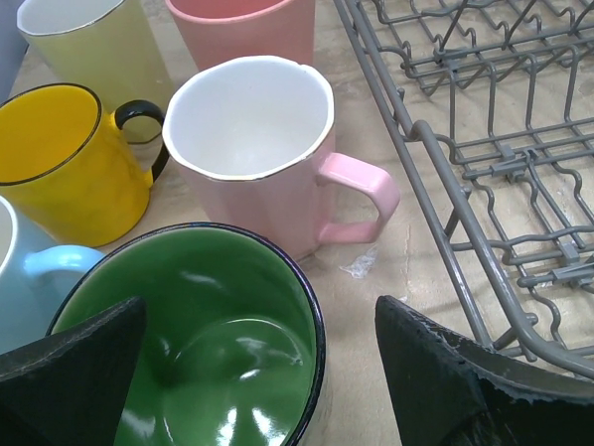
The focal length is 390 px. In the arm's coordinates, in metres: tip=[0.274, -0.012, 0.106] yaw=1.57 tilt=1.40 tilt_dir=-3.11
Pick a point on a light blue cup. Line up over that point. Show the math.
Light blue cup: pixel (16, 276)
Where the gripper would land: (288, 364)
Offset right in the image ≈ -0.111 m
Offset up in the image ≈ 0.020 m
Image right, in the arm's axes = (cos(yaw), sin(yaw)) = (cos(1.57), sin(1.57)) = (0.001, 1.000)
Image up, in the arm's axes = (-sin(yaw), cos(yaw)) = (-1.000, 0.001)
Move = offset right * image right + offset up * image up = -0.111 * (0.001, 1.000) + 0.020 * (-1.000, 0.001) = (-0.020, -0.111) m
New position = tip + move = (0.274, -0.012) + (-0.020, -0.111) = (0.254, -0.123) m
Length of the move = sqrt((-0.020)^2 + (-0.111)^2) = 0.113 m
Already lined up (within 0.02 m)? 0.113 >= 0.02, so no
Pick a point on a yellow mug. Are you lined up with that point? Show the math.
Yellow mug: pixel (48, 150)
Where the gripper would land: (288, 364)
Offset right in the image ≈ -0.178 m
Offset up in the image ≈ 0.158 m
Image right, in the arm's axes = (cos(yaw), sin(yaw)) = (cos(1.57), sin(1.57)) = (0.001, 1.000)
Image up, in the arm's axes = (-sin(yaw), cos(yaw)) = (-1.000, 0.001)
Move = offset right * image right + offset up * image up = -0.178 * (0.001, 1.000) + 0.158 * (-1.000, 0.001) = (-0.158, -0.178) m
New position = tip + move = (0.274, -0.012) + (-0.158, -0.178) = (0.116, -0.190) m
Length of the move = sqrt((-0.158)^2 + (-0.178)^2) = 0.238 m
Lined up (within 0.02 m)? 0.238 >= 0.02, so no
